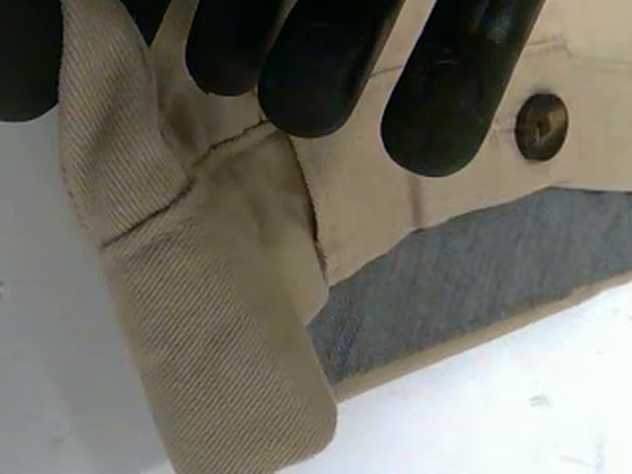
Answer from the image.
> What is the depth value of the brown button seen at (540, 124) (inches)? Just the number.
8.6
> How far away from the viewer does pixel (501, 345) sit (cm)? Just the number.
22.0
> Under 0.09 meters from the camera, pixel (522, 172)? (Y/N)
N
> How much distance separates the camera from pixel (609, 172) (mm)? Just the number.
231
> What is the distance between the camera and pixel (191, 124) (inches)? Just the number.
6.2
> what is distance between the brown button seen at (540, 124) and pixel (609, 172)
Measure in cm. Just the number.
2.7
